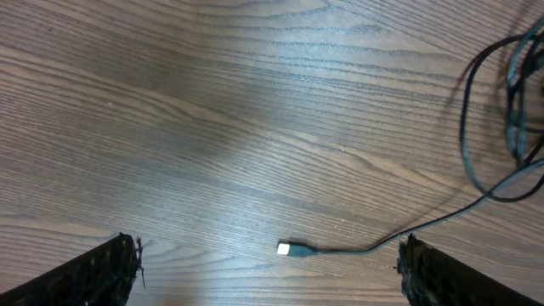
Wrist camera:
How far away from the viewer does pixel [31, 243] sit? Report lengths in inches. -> About 11.5 in from the camera.
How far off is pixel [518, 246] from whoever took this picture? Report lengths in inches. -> Maybe 14.4 in.
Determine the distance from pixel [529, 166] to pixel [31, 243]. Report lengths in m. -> The distance is about 0.571 m.
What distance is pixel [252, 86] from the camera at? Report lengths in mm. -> Approximately 262 mm.
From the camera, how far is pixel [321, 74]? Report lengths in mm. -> 265 mm, roughly.
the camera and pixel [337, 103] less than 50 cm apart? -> Yes.
